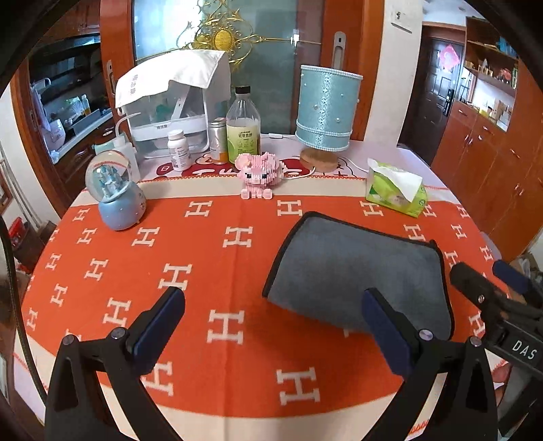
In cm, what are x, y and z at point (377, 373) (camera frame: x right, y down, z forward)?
(13.4, 19.1, 18.5)

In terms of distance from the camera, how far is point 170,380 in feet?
0.57

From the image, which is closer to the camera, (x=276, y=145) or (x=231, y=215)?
(x=231, y=215)

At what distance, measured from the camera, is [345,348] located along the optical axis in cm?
21.5

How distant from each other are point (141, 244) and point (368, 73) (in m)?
0.78

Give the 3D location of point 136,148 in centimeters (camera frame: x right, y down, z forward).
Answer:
(-40.9, -22.3, 51.5)

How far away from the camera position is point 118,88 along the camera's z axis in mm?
363

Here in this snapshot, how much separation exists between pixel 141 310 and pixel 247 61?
69.3 centimetres

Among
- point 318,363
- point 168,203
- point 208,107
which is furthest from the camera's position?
point 208,107

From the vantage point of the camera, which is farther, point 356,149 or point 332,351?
point 356,149

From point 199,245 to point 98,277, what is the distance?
205mm

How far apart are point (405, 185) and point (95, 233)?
2.167 feet

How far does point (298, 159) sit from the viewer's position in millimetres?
535

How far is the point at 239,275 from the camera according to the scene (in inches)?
11.42

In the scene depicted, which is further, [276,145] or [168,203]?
[276,145]

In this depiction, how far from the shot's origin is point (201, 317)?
241 mm

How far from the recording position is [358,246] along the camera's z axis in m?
0.32

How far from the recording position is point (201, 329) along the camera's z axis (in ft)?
0.76

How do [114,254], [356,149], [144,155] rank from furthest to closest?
1. [356,149]
2. [144,155]
3. [114,254]

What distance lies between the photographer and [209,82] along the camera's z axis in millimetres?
394

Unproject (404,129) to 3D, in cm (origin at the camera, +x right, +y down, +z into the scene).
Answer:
(206.8, -144.4, 254.6)

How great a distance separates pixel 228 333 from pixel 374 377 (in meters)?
0.20

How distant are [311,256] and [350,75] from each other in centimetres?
35.7
